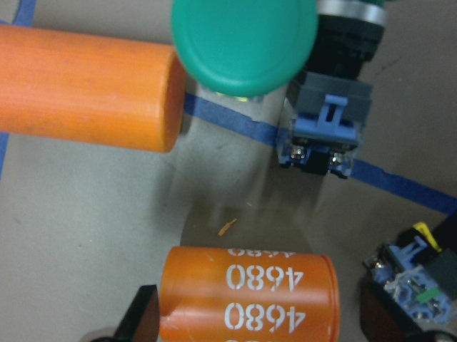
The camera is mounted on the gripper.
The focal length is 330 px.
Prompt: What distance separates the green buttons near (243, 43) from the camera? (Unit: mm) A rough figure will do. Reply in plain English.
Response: About 85 millimeters.

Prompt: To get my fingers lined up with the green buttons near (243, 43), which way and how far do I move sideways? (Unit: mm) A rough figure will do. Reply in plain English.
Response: For the green buttons near (243, 43): 9 millimeters left.

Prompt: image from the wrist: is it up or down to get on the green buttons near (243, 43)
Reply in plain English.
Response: Needs to go up.

